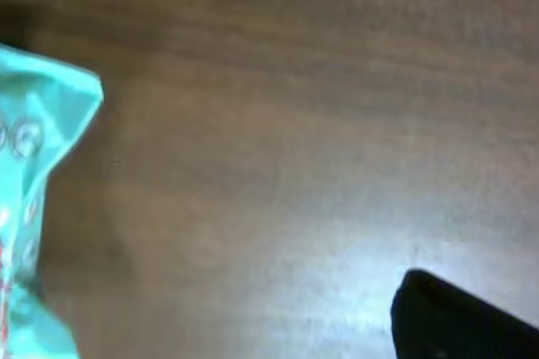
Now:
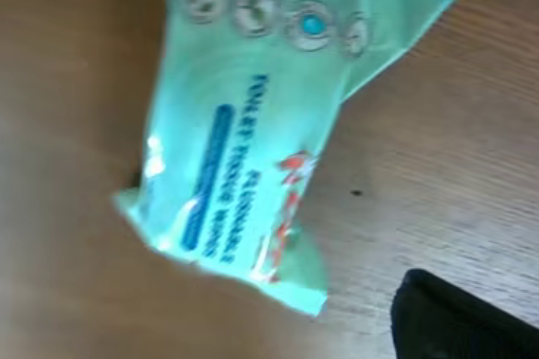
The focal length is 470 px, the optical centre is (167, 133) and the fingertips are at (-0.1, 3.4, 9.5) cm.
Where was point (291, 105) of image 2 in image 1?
out of view
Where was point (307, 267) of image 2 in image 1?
[46, 338]
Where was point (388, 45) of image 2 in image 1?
[55, 141]
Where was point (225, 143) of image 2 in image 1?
out of view
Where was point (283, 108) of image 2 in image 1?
out of view
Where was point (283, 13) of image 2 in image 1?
out of view
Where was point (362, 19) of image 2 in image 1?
[27, 122]
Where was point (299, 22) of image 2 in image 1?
out of view
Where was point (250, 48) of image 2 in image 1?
out of view
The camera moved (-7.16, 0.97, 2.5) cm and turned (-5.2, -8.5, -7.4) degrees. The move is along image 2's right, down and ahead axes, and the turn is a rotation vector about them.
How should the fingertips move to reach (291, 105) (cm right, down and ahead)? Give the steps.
Match in image 1: out of view, so can't triangulate
Depth ≈ 13.0 cm
Right of the camera = (x - centre x) · depth / focal length = (291 - 167) · 13.0 / 470 = 3.4 cm
Down from the camera = (y - centre y) · depth / focal length = (105 - 133) · 13.0 / 470 = -0.8 cm
From the fingertips = (right, down, depth) - fingertips = (3.4, -0.8, 13.0) - (-0.1, 3.4, 9.5) = (3.5, -4.2, 3.5) cm
Is that point where the fingertips would close? no
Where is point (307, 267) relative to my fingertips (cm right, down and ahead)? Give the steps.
Match in image 1: (46, 338)
Lens distortion: small
Corrected for the turn = (46, 338) rotated by (5.2, 8.5, 7.4) degrees = (100, 272)
Shift in x = 100 - 307 = -207 px
Pixels from centre = 100 - 167 = -67 px
Depth = (focal length · move right - pixels from centre · move ahead) / shift = (470 · (-7.16) - (-67) · 2.5) / (-207) = (-3365.2 - (-167.5)) / (-207) = -3197.7 / (-207) = 15.4 cm
Right of the camera = (x - centre x) · depth / focal length = (307 - 167) · 15.4 / 470 = 4.6 cm
Down from the camera = (y - centre y) · depth / focal length = (267 - 133) · 15.4 / 470 = 4.4 cm
From the fingertips = (right, down, depth) - fingertips = (4.6, 4.4, 15.4) - (-0.1, 3.4, 9.5) = (4.7, 1.0, 5.9) cm
Is that point where the fingertips would close? no
